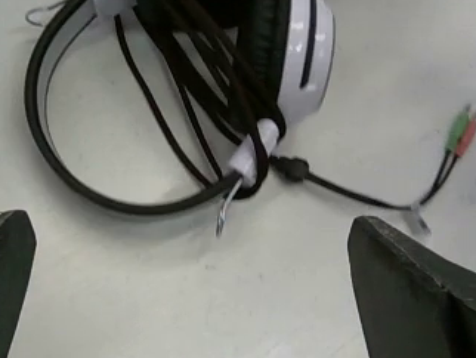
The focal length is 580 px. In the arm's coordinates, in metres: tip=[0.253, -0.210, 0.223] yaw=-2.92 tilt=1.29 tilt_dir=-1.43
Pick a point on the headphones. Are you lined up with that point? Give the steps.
Headphones: at (300, 46)
Going straight down, the gripper lands at: (103, 324)
Error right in the image ≈ 0.087 m
Error up in the image ≈ 0.139 m
Image right, in the arm's axes = (cos(yaw), sin(yaw)) = (cos(-2.92), sin(-2.92)) = (-0.976, -0.220)
Image up, in the arm's axes = (-sin(yaw), cos(yaw)) = (0.220, -0.976)
Move = error right × image right + error up × image up = 0.087 × (-0.976, -0.220) + 0.139 × (0.220, -0.976) = (-0.054, -0.155) m
Goal = tip + move = (0.253, -0.210) + (-0.054, -0.155) = (0.199, -0.365) m
Length of the move = √((-0.054)² + (-0.155)²) = 0.164 m
Lined up (within 0.02 m)? 0.164 ≥ 0.02, so no
